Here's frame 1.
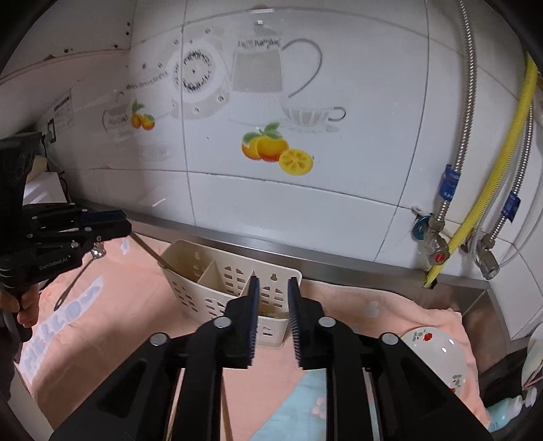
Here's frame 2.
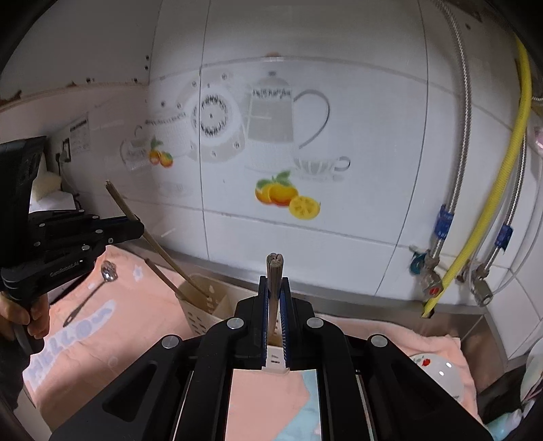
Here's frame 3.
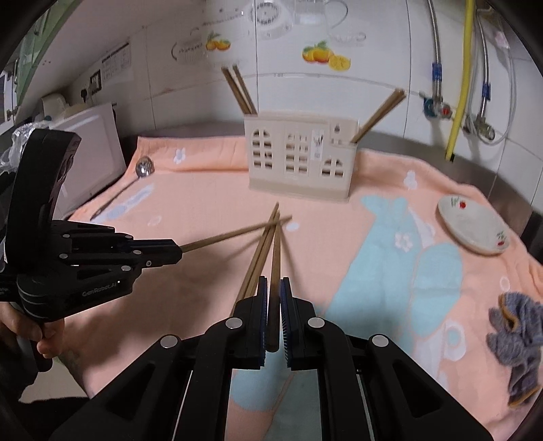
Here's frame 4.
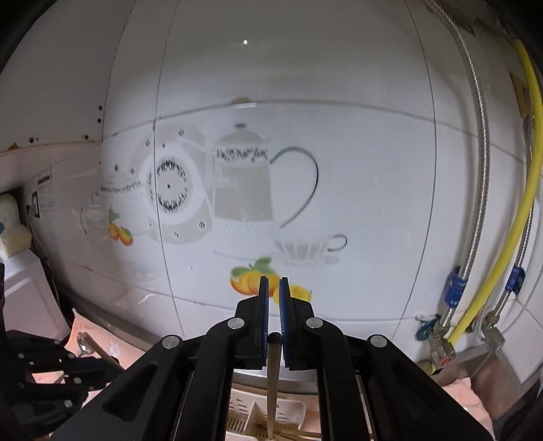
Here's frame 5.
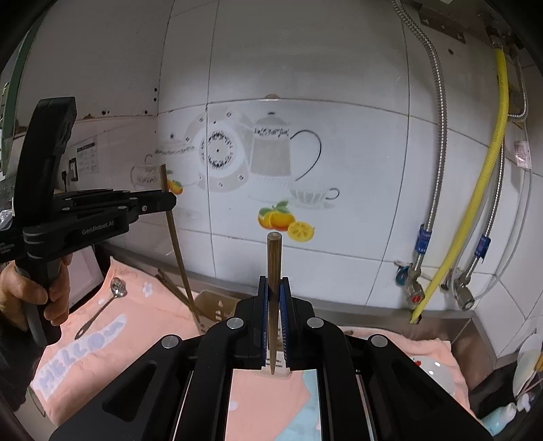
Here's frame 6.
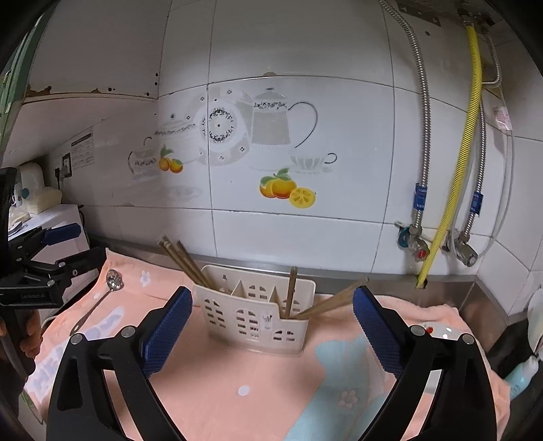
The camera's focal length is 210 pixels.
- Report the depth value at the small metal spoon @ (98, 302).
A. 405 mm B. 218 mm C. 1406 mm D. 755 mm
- A
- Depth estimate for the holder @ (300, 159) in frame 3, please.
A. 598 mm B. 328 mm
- B
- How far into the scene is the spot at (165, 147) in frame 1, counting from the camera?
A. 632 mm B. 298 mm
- B
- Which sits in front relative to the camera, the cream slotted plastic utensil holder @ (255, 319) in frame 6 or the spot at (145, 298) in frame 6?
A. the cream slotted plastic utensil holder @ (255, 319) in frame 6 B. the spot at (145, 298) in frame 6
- A
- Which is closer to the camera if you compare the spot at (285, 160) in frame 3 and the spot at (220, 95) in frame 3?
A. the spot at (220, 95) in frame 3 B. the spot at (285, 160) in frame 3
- B
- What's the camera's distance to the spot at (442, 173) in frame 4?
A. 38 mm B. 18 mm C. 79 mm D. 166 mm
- D
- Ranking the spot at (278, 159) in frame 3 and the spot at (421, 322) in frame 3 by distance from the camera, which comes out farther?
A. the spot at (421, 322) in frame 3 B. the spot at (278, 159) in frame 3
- B
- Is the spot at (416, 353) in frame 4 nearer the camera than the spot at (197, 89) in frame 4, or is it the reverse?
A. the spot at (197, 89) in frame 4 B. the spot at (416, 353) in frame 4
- A
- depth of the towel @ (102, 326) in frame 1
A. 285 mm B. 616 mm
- A
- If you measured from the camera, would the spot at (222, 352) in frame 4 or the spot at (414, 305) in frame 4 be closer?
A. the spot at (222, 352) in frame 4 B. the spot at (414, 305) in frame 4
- A
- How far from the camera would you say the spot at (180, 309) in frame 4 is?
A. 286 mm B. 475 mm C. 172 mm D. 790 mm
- A
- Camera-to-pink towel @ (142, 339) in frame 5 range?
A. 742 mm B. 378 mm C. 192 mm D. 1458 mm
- B
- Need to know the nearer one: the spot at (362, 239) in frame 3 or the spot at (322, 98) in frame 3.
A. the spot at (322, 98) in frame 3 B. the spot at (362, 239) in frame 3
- B
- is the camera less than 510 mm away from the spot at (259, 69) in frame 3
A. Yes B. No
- A
